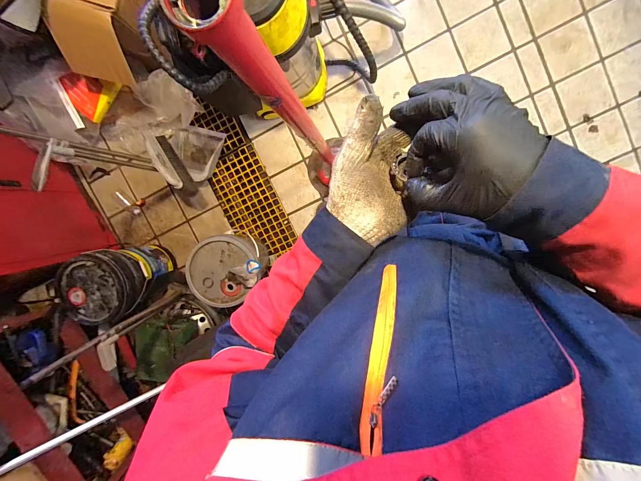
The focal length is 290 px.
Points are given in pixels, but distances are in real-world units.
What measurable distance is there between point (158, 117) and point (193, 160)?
268mm

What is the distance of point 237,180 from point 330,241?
1355 mm

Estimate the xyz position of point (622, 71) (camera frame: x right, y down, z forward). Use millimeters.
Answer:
(1366, -767, 1306)

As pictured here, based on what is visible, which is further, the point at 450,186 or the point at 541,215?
the point at 450,186

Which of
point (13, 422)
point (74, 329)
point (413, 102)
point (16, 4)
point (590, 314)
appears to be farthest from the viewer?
point (74, 329)

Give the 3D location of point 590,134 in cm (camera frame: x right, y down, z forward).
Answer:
(125.9, -49.3, 134.4)

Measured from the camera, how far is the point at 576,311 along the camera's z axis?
209mm

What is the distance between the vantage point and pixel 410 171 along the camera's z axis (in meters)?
0.295

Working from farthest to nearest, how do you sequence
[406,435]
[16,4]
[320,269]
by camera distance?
[16,4]
[320,269]
[406,435]

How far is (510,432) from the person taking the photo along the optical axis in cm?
13.4

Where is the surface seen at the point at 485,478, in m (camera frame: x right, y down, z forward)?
(0.074, 0.107, 0.130)

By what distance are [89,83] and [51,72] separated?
0.467 feet

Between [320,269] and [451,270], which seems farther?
[320,269]

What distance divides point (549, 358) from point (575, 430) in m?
0.067

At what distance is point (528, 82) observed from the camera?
1343mm

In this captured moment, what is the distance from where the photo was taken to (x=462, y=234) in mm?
437

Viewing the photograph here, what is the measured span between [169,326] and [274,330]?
1.252m

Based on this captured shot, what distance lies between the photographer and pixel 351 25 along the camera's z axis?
96.6cm

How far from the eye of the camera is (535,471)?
123 millimetres

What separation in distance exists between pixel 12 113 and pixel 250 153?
98.4cm

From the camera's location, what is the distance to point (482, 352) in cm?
20.1

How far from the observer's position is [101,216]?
1.687 metres

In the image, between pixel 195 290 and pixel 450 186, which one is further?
pixel 195 290
